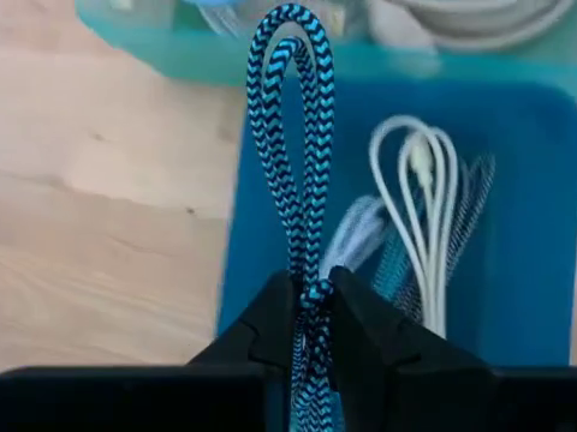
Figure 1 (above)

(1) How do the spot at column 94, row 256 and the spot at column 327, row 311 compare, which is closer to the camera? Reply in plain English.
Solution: It's the spot at column 327, row 311.
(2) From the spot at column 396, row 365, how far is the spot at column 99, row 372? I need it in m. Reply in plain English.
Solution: It's about 0.042m.
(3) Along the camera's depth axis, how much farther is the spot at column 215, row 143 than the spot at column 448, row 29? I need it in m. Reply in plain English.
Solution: Depth difference is 0.044m.
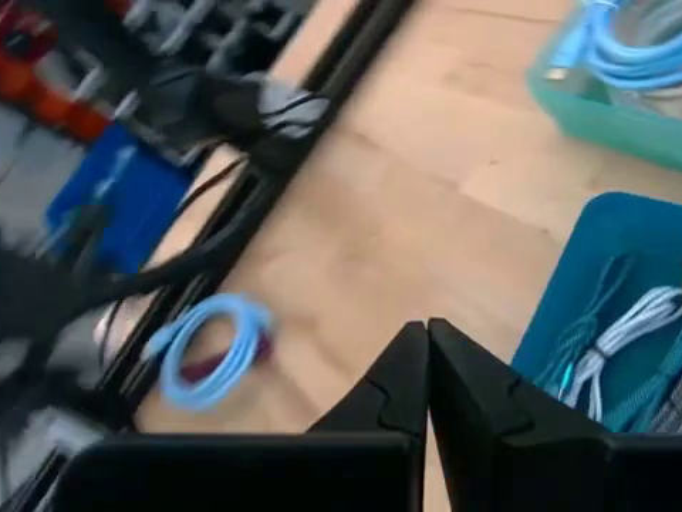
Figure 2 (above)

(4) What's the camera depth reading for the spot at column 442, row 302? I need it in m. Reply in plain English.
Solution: 0.382m or so.
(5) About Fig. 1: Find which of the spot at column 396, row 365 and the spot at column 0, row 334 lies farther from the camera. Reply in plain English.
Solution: The spot at column 0, row 334 is more distant.
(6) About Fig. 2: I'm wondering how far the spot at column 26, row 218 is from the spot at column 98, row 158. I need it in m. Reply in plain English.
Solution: Roughly 1.350m in a straight line.
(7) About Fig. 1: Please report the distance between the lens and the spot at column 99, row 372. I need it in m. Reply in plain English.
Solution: About 0.034m.
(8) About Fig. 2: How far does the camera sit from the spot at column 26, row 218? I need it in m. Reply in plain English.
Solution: The spot at column 26, row 218 sits about 3.136m away.
